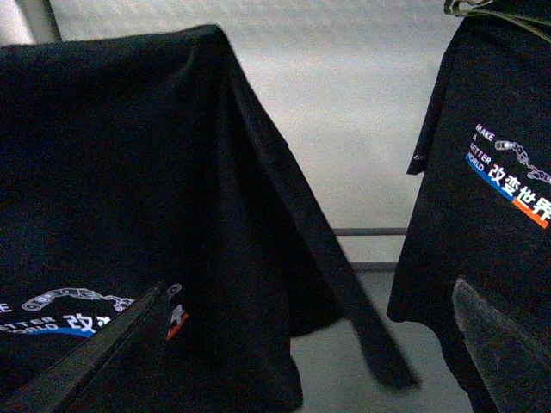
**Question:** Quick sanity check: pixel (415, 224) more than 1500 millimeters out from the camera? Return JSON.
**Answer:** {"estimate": false}

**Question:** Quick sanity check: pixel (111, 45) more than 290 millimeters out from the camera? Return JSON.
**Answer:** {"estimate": false}

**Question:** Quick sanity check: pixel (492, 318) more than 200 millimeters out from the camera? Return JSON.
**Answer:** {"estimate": false}

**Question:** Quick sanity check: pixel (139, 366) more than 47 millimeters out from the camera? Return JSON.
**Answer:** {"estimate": true}

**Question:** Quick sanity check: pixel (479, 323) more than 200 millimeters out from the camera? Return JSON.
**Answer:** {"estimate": false}

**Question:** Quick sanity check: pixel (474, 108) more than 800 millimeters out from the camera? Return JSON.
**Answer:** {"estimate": false}

